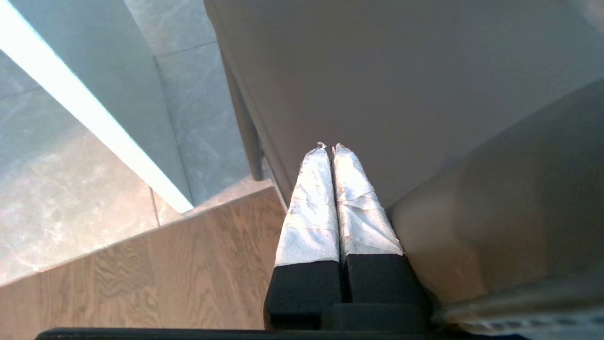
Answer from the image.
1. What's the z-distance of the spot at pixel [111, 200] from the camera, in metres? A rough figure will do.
roughly 0.84 m
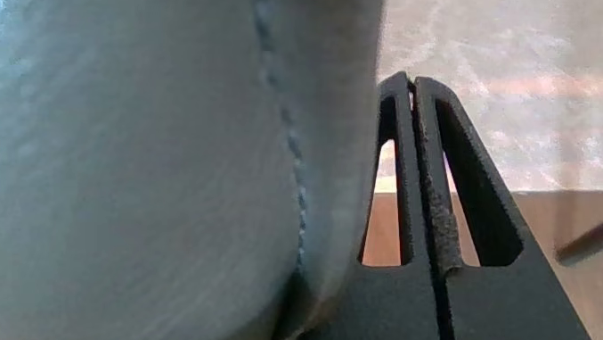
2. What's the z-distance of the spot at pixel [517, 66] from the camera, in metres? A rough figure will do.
roughly 1.00 m
